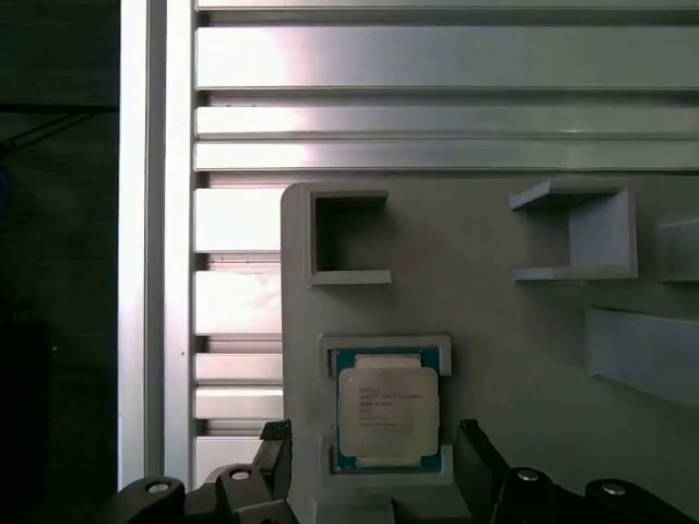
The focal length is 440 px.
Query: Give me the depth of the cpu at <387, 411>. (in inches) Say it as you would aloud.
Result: seven inches
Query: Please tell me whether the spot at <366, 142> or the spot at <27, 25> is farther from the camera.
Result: the spot at <27, 25>
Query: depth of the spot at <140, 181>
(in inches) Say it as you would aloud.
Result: eight inches
